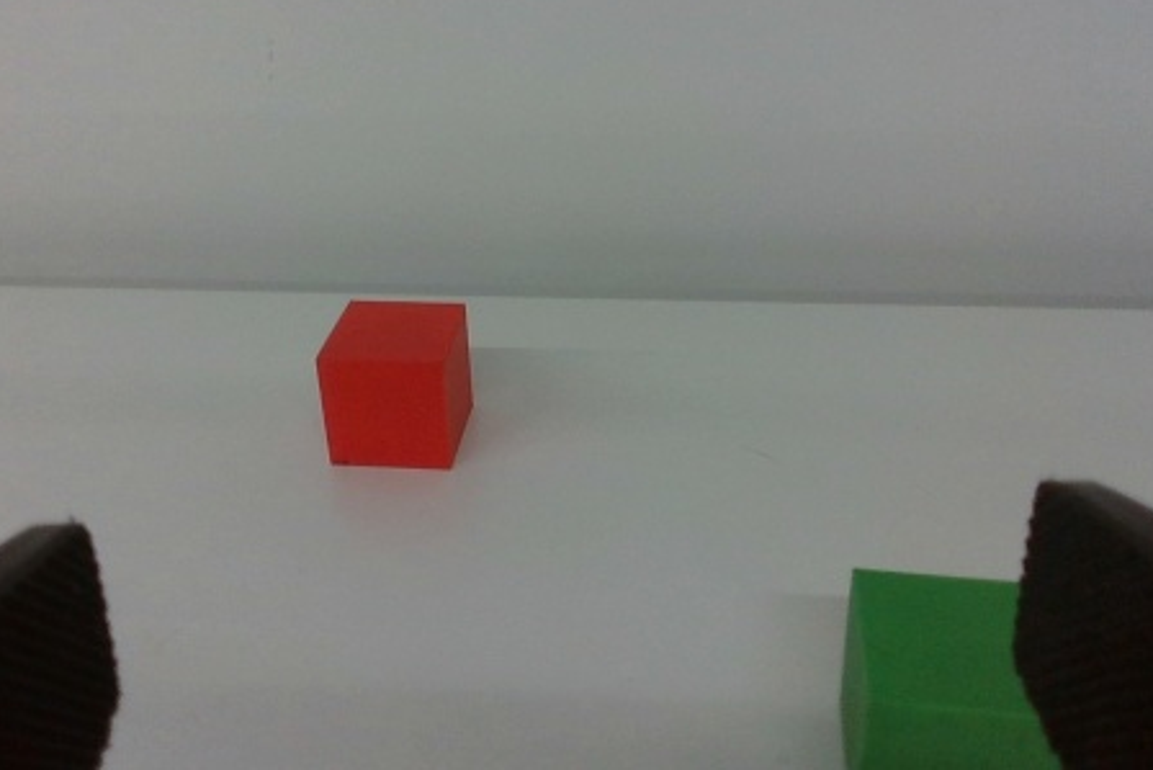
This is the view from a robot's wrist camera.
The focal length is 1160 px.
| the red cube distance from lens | 44.1 centimeters. |
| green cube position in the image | x=940, y=665 |
